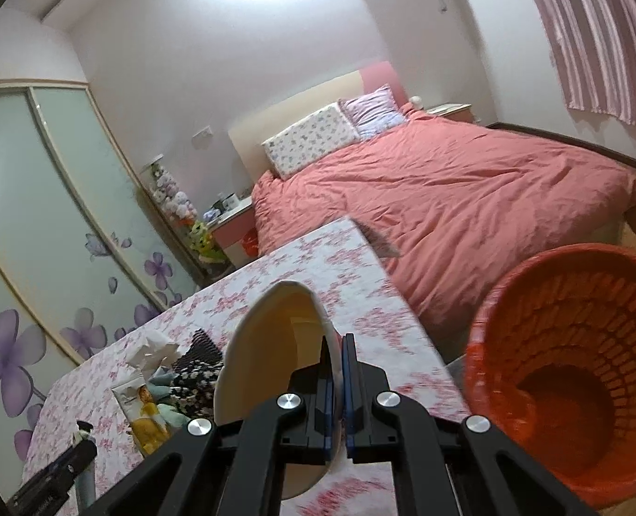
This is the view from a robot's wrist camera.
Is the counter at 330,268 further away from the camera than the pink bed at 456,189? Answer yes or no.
No
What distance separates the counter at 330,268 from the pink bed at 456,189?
0.757 meters
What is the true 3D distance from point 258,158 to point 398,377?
2.187 meters
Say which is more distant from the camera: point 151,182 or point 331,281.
Point 151,182
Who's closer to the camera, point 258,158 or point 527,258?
Point 527,258
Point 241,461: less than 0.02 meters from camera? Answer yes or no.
No
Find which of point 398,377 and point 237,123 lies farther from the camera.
Point 237,123
